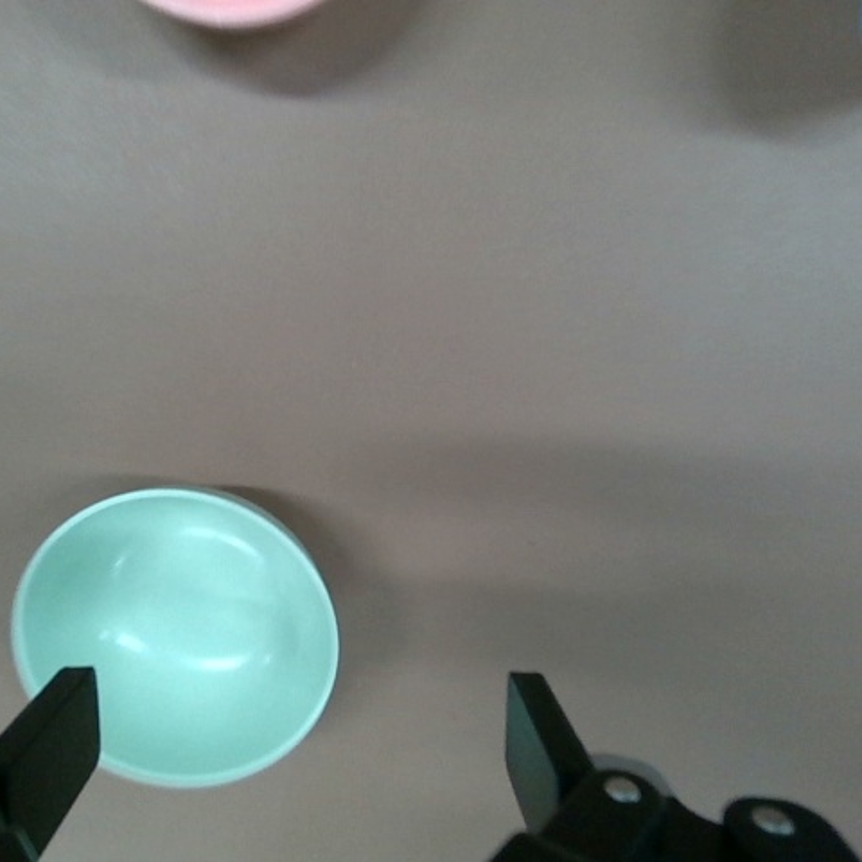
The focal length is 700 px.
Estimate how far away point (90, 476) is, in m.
0.321
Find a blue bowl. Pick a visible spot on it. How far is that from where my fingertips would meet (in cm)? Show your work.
Where the fingertips would meet: pixel (308, 686), depth ≈ 16.4 cm
Blue bowl: pixel (176, 591), depth ≈ 32.7 cm
Forward = object depth − fingertip depth = 32.7 − 16.4 = 16.3 cm
Right of the fingertips ≈ -7.3 cm
Down from the fingertips ≈ 1.5 cm
Straight-line distance = √(forward² + right² + down²) = √(16.3² + (-7.3)² + 1.5²) = 17.9 cm
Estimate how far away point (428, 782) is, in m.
0.350
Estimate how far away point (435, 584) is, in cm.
33.0
